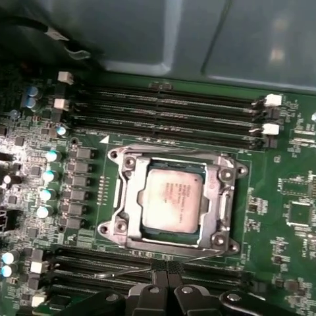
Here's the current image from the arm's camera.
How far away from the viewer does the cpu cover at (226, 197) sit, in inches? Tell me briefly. The cpu cover at (226, 197) is at a depth of 7.3 inches.
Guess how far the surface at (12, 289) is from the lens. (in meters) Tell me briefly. Measured from the camera, the surface at (12, 289) is 0.186 meters away.
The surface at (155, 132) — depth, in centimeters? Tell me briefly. The surface at (155, 132) appears at a camera distance of 19.4 centimeters.
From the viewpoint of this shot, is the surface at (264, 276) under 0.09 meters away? No
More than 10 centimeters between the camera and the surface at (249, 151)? Yes
